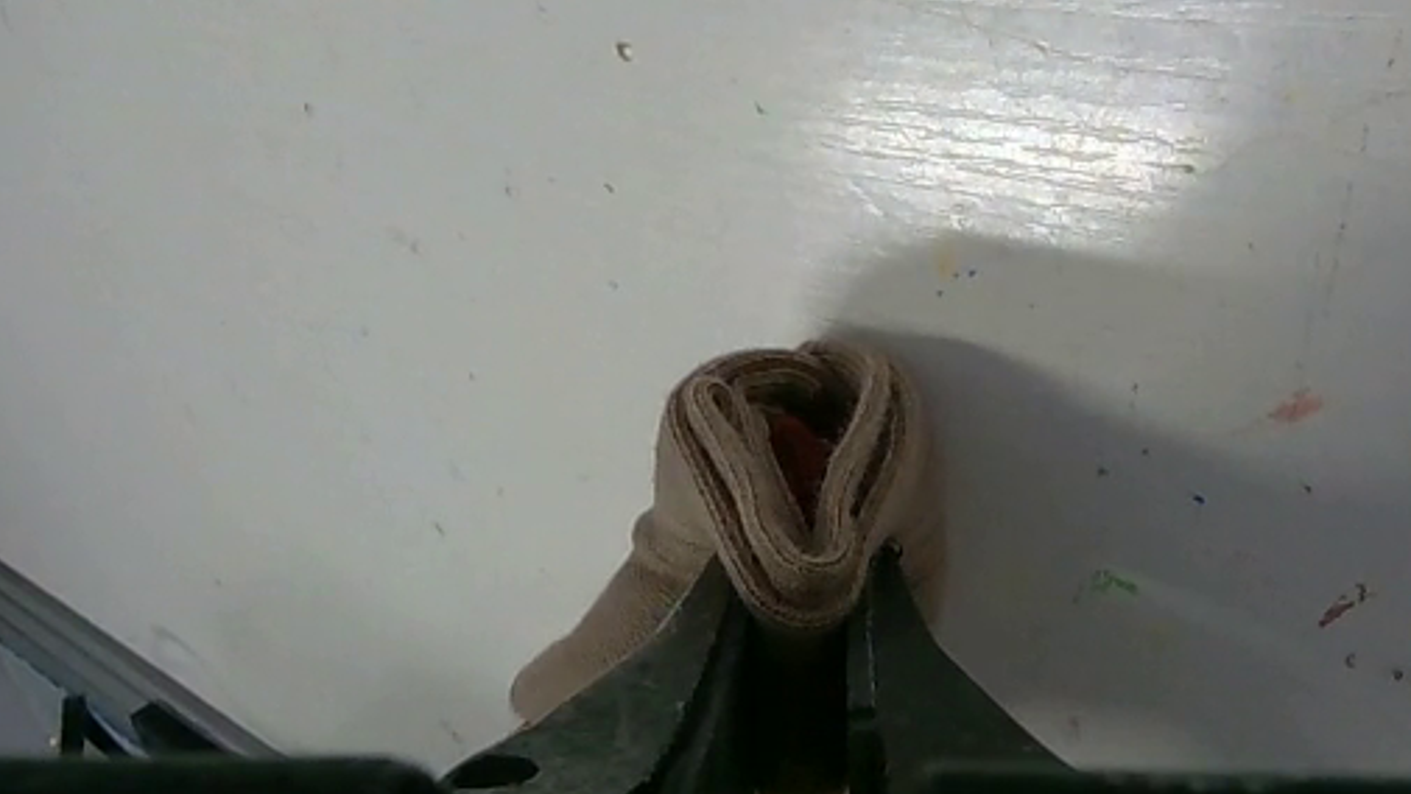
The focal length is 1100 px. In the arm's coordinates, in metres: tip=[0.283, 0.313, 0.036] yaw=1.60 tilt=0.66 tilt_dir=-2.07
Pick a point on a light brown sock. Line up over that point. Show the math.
Light brown sock: pixel (725, 501)
Spot straight below the gripper: (907, 484)
Error right in the picture ≈ -0.005 m
Error up in the picture ≈ 0.016 m
Picture right, in the arm's axes = (cos(yaw), sin(yaw)) = (cos(1.60), sin(1.60)) = (-0.029, 1.000)
Picture up, in the arm's axes = (-sin(yaw), cos(yaw)) = (-1.000, -0.029)
Move = error right · picture right + error up · picture up = -0.005 · (-0.029, 1.000) + 0.016 · (-1.000, -0.029) = (-0.016, -0.005) m
Goal = tip + move = (0.283, 0.313) + (-0.016, -0.005) = (0.267, 0.308) m
Length of the move = √((-0.016)² + (-0.005)²) = 0.017 m
Lined up to begin with (within 0.02 m)? 0.017 < 0.02, so yes
